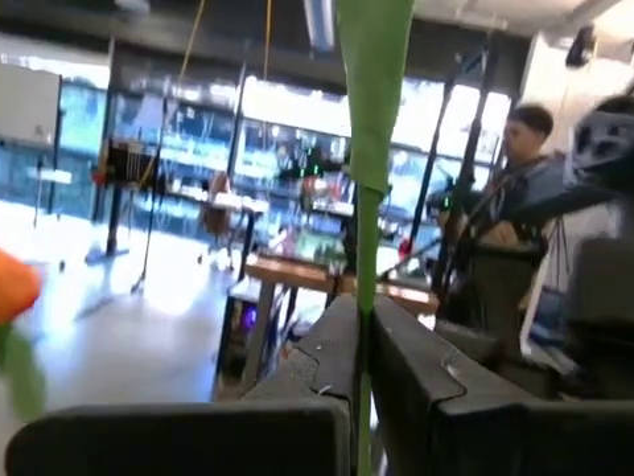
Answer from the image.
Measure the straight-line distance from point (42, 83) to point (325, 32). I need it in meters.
approximately 2.87 meters
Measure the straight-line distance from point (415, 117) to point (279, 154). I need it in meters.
approximately 1.45 meters
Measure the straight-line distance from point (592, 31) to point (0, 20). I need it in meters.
approximately 5.77 meters
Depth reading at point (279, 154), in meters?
approximately 4.33 meters
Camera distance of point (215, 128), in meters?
approximately 4.33 meters
